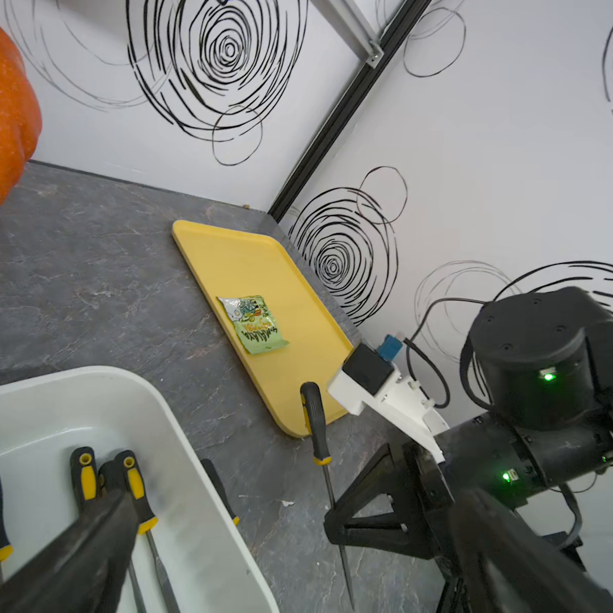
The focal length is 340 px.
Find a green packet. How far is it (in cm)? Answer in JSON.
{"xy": [257, 328], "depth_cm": 51.8}
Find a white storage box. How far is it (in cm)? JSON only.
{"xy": [22, 424], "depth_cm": 24.5}
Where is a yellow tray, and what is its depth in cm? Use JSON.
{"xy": [240, 264], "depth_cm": 61.2}
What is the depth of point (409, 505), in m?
0.24
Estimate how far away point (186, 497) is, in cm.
26.6
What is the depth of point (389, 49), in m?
0.72
